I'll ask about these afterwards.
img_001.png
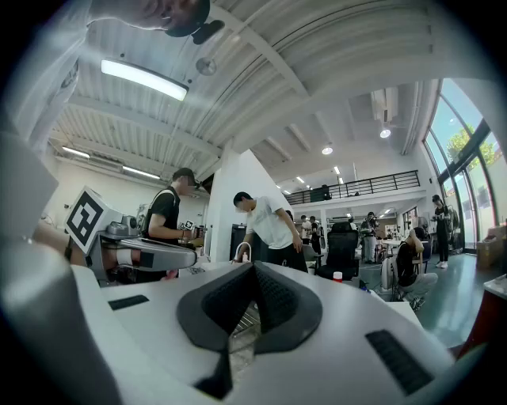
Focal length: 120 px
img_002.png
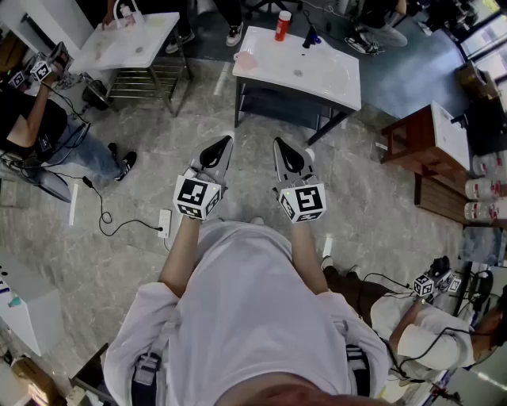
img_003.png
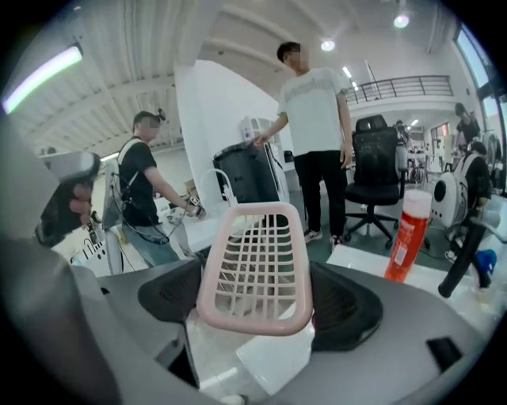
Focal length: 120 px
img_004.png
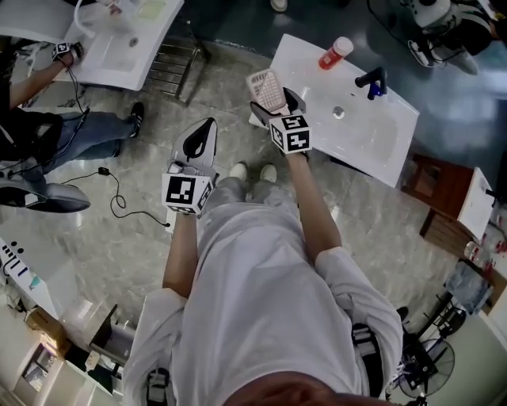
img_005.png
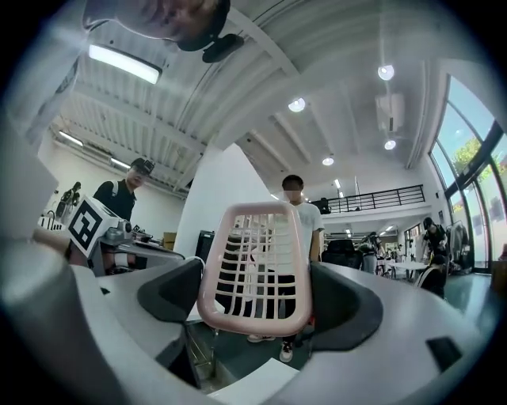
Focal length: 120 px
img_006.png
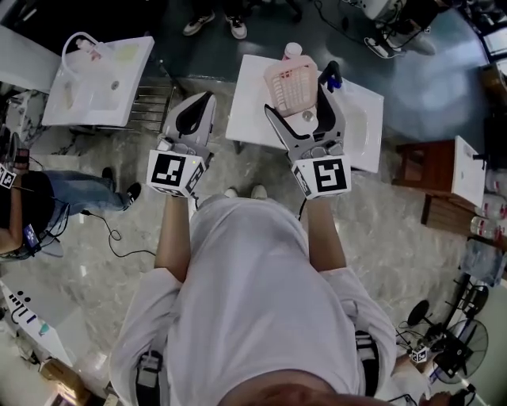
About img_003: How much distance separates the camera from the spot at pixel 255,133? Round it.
The spot at pixel 255,133 sits about 222 centimeters away.
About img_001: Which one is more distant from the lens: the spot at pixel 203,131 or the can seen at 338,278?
The spot at pixel 203,131 lies farther out.
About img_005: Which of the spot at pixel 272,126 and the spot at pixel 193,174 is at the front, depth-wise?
Should be the spot at pixel 193,174.
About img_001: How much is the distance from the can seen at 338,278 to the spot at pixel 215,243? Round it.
My estimate is 150 centimeters.
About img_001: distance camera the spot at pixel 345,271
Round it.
Close to 122 centimeters.
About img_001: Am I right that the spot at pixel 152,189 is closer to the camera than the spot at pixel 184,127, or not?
no
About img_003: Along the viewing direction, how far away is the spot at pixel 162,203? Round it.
Its depth is about 326 centimeters.
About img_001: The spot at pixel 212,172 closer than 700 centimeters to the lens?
yes
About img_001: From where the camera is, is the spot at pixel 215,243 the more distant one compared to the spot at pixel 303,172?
no
